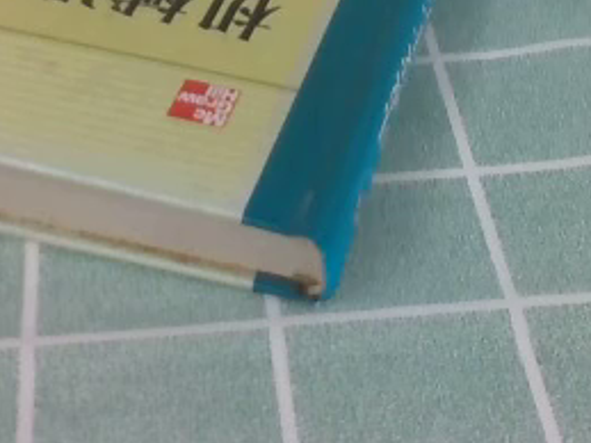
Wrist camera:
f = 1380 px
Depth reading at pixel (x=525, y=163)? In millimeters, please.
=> about 321 mm
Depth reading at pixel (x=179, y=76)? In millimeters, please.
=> about 311 mm
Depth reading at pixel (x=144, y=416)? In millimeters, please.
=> about 272 mm
